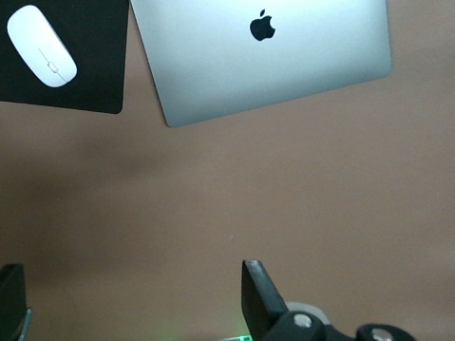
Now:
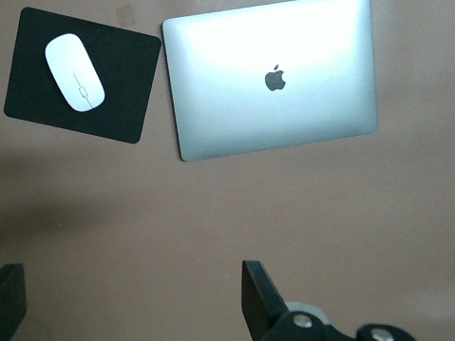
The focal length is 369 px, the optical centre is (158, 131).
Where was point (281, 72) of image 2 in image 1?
[269, 18]
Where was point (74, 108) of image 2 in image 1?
[48, 85]
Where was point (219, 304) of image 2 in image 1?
[226, 264]
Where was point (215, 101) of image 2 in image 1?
[196, 59]
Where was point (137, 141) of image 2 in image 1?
[119, 110]
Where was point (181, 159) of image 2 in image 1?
[167, 125]
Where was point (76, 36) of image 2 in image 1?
[36, 7]
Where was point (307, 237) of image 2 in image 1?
[315, 195]
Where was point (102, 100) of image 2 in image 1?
[74, 73]
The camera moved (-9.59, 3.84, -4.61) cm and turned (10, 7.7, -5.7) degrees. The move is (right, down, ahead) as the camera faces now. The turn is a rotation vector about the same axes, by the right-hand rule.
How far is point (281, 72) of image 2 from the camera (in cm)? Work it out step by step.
In image 1: (269, 18)
Lens distortion: small
With the camera's turn undone = (269, 18) rotated by (-10, -7.7, 5.7) degrees = (221, 96)
Parallax in x = 221 - 281 = -60 px
Pixels from centre = 221 - 158 = 63 px
Depth = (focal length * move right - pixels from centre * move ahead) / parallax = (369 * (-9.59) - 63 * (-4.61)) / (-60) = (-3538.71 - (-290.43)) / (-60) = -3248.28 / (-60) = 54.1 cm
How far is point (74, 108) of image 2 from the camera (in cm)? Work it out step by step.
In image 1: (48, 85)
Lens distortion: small
With the camera's turn undone = (48, 85) rotated by (-10, -7.7, 5.7) degrees = (-5, 135)
Parallax in x = -5 - 74 = -79 px
Pixels from centre = -5 - 158 = -163 px
Depth = (focal length * move right - pixels from centre * move ahead) / parallax = (369 * (-9.59) - (-163) * (-4.61)) / (-79) = (-3538.71 - 751.43) / (-79) = -4290.14 / (-79) = 54.3 cm
